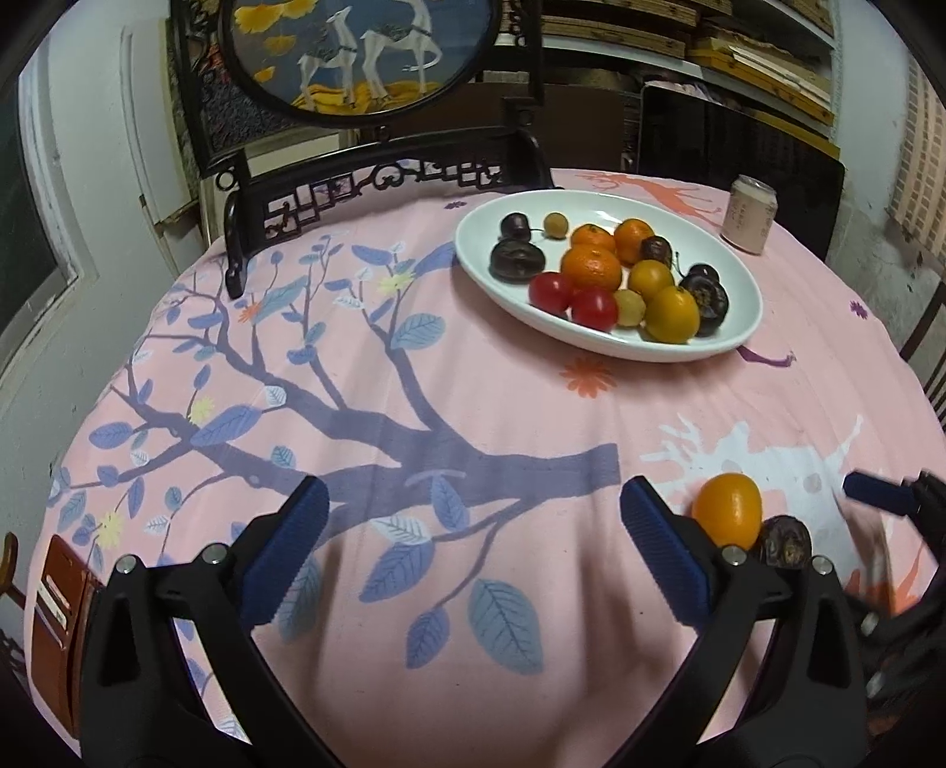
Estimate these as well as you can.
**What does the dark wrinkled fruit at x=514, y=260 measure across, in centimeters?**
4.0 centimeters

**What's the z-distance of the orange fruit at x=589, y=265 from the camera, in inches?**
8.9 inches

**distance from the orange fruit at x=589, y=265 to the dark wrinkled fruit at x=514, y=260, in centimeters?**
5.4 centimeters

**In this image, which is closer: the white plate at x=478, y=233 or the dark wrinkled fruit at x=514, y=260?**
The dark wrinkled fruit

